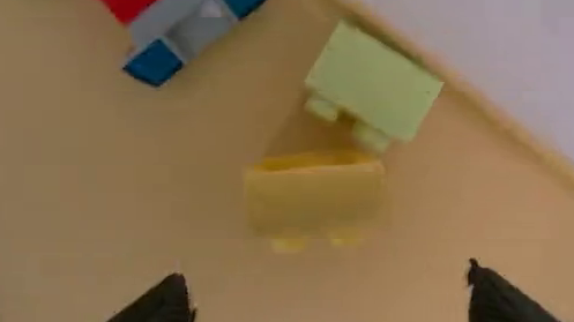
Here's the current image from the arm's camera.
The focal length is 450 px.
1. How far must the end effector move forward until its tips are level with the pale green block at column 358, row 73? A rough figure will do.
4 centimetres from the fingertips.
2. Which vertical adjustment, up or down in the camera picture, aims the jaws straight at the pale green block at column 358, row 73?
Move the hand up.
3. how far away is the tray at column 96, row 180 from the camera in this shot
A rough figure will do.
It's about 15 centimetres away.
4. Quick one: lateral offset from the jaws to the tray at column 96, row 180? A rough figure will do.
About 8 centimetres to the left, I think.
